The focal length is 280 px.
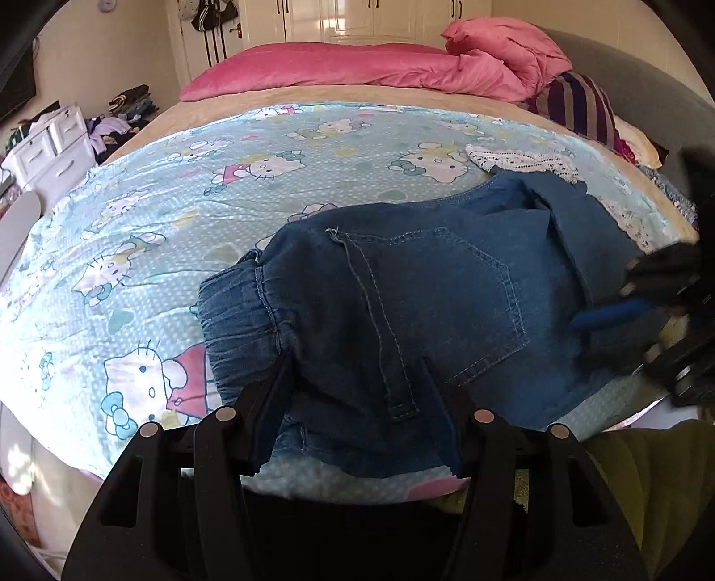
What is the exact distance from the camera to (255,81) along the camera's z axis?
0.761m

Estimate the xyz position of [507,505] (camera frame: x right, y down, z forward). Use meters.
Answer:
(0.033, 0.046, 0.039)

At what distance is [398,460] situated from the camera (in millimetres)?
106

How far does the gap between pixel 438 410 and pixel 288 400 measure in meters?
0.059

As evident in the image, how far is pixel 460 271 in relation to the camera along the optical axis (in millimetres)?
150

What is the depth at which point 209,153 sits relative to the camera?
0.360m

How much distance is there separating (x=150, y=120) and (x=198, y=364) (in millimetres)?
2336

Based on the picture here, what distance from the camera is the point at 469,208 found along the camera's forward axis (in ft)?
0.668

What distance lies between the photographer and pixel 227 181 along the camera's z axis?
291 mm

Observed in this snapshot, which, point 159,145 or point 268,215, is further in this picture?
point 159,145

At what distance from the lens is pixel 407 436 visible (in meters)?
0.107

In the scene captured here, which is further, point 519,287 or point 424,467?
point 519,287

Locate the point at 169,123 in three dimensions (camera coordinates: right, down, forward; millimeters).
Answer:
(-597, -552, 602)

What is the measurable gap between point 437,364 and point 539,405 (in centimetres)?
6.8

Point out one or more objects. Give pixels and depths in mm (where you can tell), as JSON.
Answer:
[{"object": "white lace cloth", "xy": [519, 161]}, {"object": "pink quilt", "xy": [358, 67], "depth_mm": 681}, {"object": "Hello Kitty bedsheet", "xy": [157, 233], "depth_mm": 238}]

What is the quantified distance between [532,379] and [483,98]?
0.982 meters

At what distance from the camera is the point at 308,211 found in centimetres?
24.6

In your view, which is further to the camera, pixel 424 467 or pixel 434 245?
pixel 434 245
